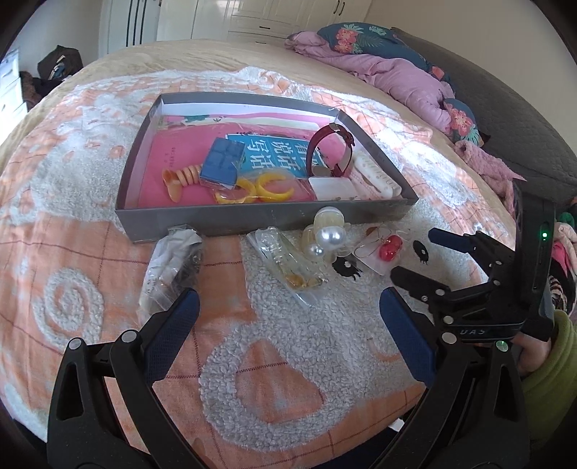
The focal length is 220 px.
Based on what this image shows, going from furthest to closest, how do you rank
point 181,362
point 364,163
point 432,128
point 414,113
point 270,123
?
point 414,113 → point 432,128 → point 270,123 → point 364,163 → point 181,362

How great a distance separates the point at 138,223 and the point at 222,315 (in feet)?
0.29

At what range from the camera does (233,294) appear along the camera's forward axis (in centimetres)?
14.9

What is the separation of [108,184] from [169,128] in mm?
120

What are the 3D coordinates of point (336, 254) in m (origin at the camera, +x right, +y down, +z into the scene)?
(0.044, 0.022, 0.197)

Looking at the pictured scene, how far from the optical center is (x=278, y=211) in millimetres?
169

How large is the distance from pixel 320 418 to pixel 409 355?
0.09 meters

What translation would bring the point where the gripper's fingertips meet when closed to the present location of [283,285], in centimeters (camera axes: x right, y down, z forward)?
(-0.3, 0.6, 3.3)

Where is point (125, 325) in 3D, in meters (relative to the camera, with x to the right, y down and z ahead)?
(-0.107, 0.063, 0.106)

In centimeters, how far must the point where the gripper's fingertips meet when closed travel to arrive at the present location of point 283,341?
4.1

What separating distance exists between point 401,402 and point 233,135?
0.34 meters

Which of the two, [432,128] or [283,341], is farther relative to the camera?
[432,128]

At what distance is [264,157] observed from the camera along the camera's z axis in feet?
0.81

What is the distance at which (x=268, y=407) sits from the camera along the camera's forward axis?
0.349 feet

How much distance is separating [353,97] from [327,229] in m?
0.57

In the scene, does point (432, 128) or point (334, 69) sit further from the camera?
point (334, 69)

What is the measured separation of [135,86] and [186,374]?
53.7 centimetres

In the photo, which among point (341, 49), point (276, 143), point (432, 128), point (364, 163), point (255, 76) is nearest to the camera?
point (364, 163)

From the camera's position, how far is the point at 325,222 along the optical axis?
6.57 inches

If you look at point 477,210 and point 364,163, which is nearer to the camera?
point 364,163

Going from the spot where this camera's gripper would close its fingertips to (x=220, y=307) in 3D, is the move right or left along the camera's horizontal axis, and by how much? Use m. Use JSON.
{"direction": "left", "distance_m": 0.046}

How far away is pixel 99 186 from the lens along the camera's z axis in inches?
6.43

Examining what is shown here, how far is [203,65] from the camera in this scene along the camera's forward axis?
49.9 cm

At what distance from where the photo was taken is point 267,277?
0.16 m

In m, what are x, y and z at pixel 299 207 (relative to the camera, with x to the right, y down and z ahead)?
(0.008, -0.017, 0.173)

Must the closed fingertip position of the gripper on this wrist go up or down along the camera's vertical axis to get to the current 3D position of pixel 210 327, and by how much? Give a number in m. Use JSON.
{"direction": "down", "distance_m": 0.028}

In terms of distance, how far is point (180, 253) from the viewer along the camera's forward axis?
0.13 m
